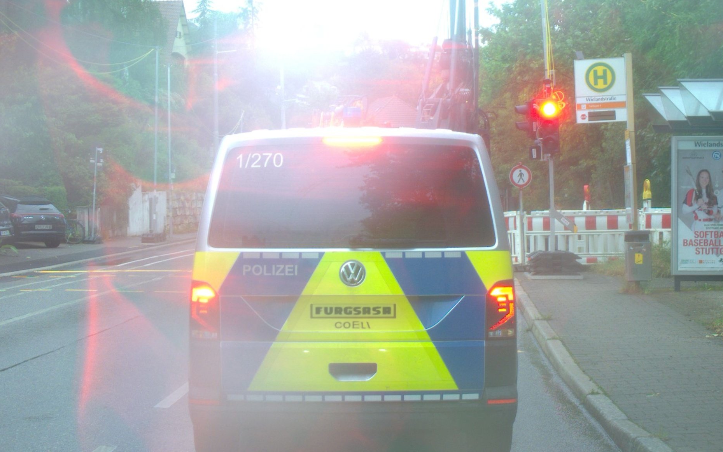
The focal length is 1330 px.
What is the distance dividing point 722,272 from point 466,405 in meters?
12.8

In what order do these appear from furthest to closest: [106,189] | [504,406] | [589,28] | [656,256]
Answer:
[106,189]
[589,28]
[656,256]
[504,406]

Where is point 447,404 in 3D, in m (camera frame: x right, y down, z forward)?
(0.45, 0.93, 7.01)

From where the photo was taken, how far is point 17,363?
12.4m

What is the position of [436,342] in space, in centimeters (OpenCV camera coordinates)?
(40, 61, 699)

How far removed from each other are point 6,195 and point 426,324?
96.6 feet

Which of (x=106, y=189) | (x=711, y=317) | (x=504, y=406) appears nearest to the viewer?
(x=504, y=406)

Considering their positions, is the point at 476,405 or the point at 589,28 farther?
the point at 589,28

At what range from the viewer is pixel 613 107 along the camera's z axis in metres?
19.1

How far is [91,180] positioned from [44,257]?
10979 millimetres

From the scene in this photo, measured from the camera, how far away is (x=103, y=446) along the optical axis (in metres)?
8.41

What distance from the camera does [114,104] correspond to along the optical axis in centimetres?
4369

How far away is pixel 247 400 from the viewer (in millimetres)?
7011

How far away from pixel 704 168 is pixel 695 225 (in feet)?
2.70

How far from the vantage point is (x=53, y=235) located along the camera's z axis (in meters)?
36.6

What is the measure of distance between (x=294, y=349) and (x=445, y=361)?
800 millimetres

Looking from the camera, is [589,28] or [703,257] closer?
[703,257]

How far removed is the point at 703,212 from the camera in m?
19.0

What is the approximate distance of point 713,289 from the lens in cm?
1934

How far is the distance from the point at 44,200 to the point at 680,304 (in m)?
23.6

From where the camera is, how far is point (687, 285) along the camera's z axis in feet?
68.3

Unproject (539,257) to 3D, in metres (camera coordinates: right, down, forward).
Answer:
(3.02, 0.54, 22.63)
